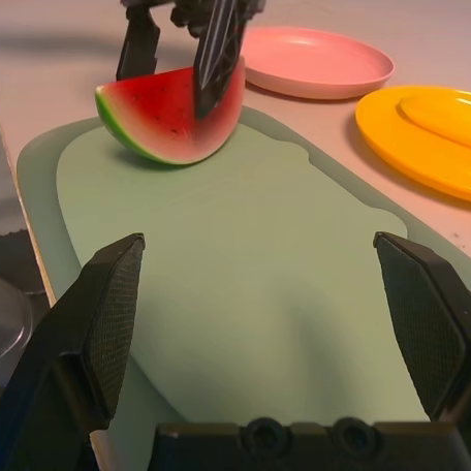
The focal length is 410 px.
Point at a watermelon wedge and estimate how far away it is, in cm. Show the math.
Pixel: (146, 112)
Edges: (168, 72), (184, 165)
Span in the image = √((184 − 168)² + (165 − 72)²) = 94 px
Actual span ≈ 6.0 cm
Distance = focal length × actual span / span in the image = 410 × 6.0 / 94 = 26.2 cm
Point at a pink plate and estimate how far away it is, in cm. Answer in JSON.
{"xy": [309, 63], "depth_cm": 45.4}
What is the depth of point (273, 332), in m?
0.187
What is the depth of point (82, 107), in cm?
34.6
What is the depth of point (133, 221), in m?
0.236
